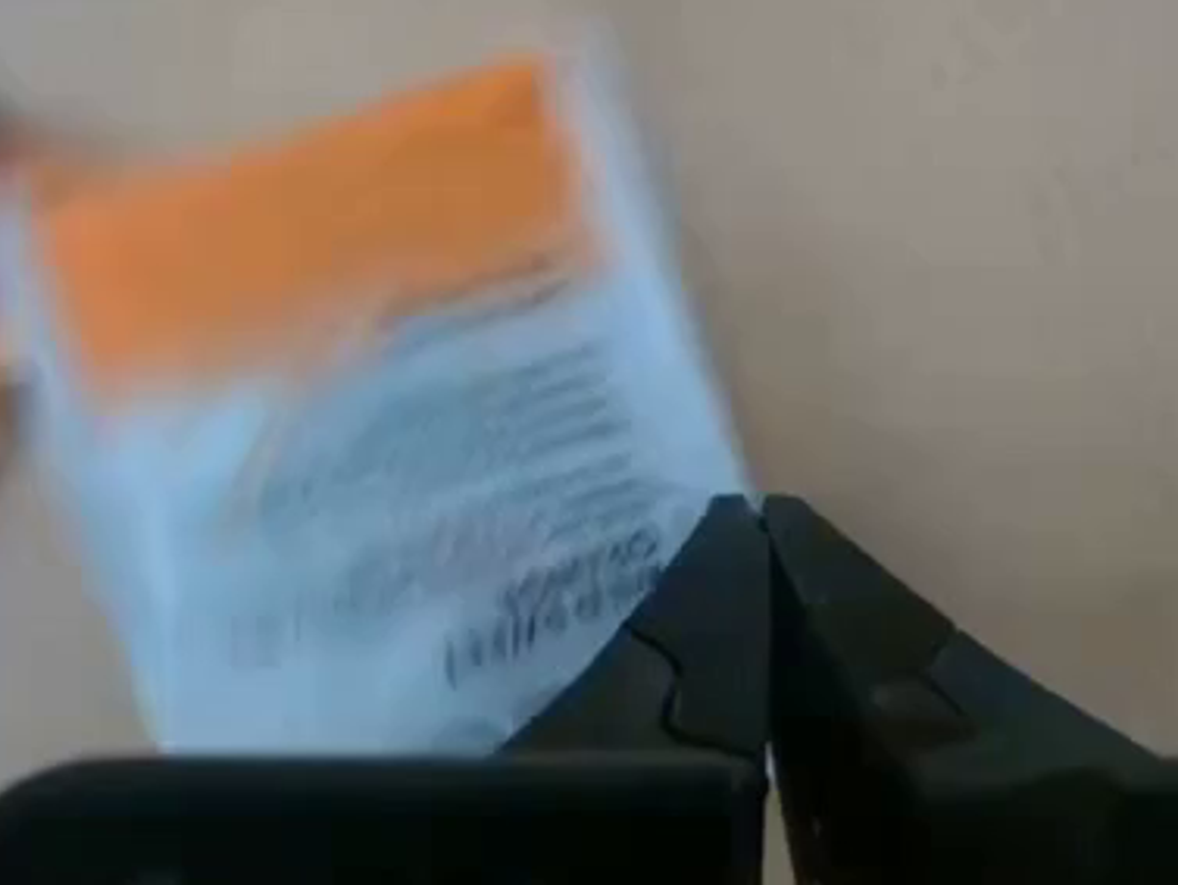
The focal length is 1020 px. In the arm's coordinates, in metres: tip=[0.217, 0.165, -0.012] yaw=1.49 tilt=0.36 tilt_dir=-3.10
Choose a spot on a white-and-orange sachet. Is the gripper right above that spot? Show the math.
White-and-orange sachet: at (354, 426)
Spot straight below the gripper: (776, 535)
Gap right in the image ≈ -0.045 m
Gap up in the image ≈ 0.012 m
Image right, in the arm's axes = (cos(yaw), sin(yaw)) = (cos(1.49), sin(1.49)) = (0.081, 0.997)
Image up, in the arm's axes = (-sin(yaw), cos(yaw)) = (-0.997, 0.081)
Move = gap right × image right + gap up × image up = -0.045 × (0.081, 0.997) + 0.012 × (-0.997, 0.081) = (-0.016, -0.044) m
New position = tip + move = (0.217, 0.165) + (-0.016, -0.044) = (0.201, 0.121) m
Distance to move = √((-0.016)² + (-0.044)²) = 0.047 m
Lined up (within 0.02 m)? 0.047 ≥ 0.02, so no
